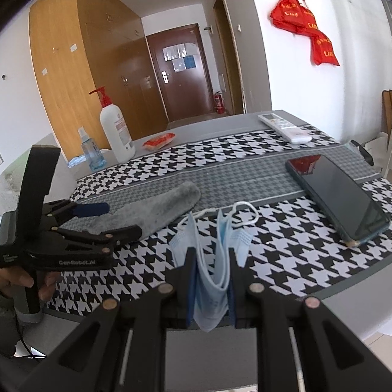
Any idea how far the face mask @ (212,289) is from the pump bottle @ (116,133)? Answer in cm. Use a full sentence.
Going straight from the face mask @ (212,289) to the pump bottle @ (116,133) covers 39.3 cm.
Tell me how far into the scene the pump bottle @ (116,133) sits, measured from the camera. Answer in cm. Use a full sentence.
The depth at the pump bottle @ (116,133) is 37.5 cm.
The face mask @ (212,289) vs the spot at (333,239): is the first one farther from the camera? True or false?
false
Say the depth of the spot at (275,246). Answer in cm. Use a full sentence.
From the lens, the spot at (275,246) is about 15.7 cm away.
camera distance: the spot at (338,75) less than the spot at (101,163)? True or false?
false
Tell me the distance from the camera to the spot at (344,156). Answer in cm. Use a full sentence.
The depth of the spot at (344,156) is 24.2 cm.
